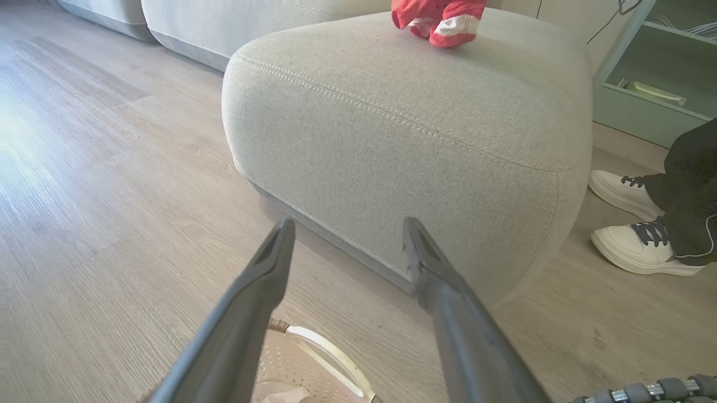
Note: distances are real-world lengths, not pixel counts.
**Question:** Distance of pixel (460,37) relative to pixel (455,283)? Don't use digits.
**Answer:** Thirty-eight centimetres

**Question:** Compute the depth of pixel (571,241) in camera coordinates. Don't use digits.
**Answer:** Sixty-seven centimetres

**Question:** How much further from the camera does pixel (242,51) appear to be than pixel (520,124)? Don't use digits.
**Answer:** Fourteen centimetres

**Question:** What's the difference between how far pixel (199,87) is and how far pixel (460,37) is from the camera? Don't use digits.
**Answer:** Seventy-three centimetres

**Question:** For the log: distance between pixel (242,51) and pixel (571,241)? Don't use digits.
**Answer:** Eighty-three centimetres

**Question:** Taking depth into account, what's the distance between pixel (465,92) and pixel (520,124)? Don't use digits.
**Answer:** Seven centimetres

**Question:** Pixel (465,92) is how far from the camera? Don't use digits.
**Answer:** Thirty-two centimetres

